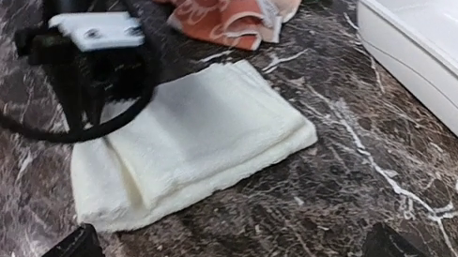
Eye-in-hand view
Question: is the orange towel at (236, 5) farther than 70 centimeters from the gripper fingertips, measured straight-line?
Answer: No

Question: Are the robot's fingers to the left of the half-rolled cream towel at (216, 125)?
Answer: No

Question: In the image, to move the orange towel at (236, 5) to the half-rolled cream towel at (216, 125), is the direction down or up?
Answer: Down

